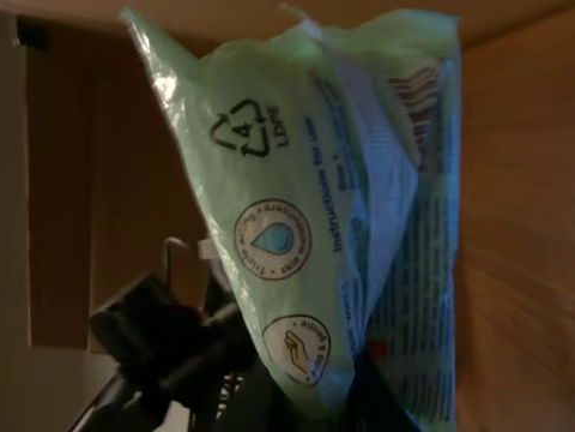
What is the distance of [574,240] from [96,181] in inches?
36.04

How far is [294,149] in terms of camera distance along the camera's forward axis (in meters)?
0.072

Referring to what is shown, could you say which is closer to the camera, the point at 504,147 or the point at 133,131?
the point at 504,147

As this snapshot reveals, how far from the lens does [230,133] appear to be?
0.072 metres

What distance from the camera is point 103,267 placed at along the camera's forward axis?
0.949m

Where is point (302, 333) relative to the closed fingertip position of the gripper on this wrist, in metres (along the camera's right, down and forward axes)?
(-0.005, -0.013, -0.024)

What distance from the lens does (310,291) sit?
0.071 meters

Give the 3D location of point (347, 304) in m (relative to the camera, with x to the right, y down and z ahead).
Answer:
(0.011, 0.016, 0.072)

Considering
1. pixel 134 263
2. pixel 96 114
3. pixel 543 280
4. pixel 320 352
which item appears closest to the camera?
pixel 320 352

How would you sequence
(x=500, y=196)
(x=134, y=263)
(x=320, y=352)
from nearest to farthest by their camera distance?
(x=320, y=352), (x=500, y=196), (x=134, y=263)

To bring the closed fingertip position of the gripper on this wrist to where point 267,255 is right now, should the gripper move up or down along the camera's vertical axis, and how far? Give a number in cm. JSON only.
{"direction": "up", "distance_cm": 2.8}

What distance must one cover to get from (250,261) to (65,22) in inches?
34.18

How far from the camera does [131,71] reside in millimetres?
850

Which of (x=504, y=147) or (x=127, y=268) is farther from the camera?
(x=127, y=268)

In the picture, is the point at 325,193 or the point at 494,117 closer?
the point at 325,193

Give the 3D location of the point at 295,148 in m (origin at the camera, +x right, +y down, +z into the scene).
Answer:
(0.002, -0.013, 0.072)

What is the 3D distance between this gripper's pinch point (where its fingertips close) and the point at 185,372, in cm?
29.7

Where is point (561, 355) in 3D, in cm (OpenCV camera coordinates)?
(19.1, 9.8, 25.5)

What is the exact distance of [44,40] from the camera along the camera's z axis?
76.6 cm

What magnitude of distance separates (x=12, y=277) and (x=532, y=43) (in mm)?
2197

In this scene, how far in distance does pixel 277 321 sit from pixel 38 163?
36.82 inches

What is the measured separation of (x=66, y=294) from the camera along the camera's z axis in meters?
0.943

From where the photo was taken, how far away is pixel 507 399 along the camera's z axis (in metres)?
0.301

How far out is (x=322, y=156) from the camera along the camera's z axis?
0.240ft

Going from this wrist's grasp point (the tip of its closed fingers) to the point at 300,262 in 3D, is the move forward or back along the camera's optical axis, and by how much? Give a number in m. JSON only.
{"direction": "back", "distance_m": 0.024}

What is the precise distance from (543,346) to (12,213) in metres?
2.148

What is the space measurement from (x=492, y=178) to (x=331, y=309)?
362 mm
